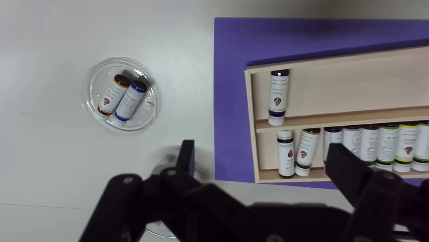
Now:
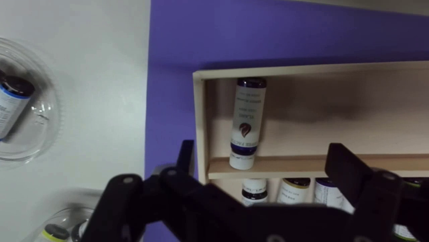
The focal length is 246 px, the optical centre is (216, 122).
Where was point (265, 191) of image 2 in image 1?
[292, 138]
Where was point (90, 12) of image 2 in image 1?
[177, 37]
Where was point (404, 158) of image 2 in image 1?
[383, 111]
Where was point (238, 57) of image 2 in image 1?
[270, 55]
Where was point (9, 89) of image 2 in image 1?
[136, 88]
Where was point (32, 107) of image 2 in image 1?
[144, 97]
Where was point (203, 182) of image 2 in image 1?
[253, 134]
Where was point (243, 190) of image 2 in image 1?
[277, 138]
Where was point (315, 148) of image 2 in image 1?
[322, 109]
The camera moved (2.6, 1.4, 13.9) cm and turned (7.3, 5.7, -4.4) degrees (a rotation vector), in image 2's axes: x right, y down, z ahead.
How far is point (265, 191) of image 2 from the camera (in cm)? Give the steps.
In image 1: (292, 138)
Lens distortion: small
Corrected for the turn = (292, 138) rotated by (-7.3, -5.7, 4.4) degrees = (264, 174)
Shift in y = 174 - 191 = -17 px
Pixels from centre = 174 - 122 = 52 px
Depth = (focal length * move down - pixels from centre * move ahead) / shift = (246 * 1.4 - 52 * 13.9) / (-17) = (344.4 - 722.8) / (-17) = -378.4 / (-17) = 22.3 cm
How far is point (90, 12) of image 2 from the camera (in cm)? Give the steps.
In image 1: (177, 37)
Lens distortion: small
Corrected for the turn = (177, 37) rotated by (-7.3, -5.7, 4.4) degrees = (159, 66)
Shift in x = 159 - 90 = 69 px
Pixels from centre = 159 - 216 = -57 px
Depth = (focal length * move right - pixels from centre * move ahead) / shift = (246 * 2.6 - (-57) * 13.9) / 69 = (639.6 - (-792.3)) / 69 = 1431.9 / 69 = 20.8 cm
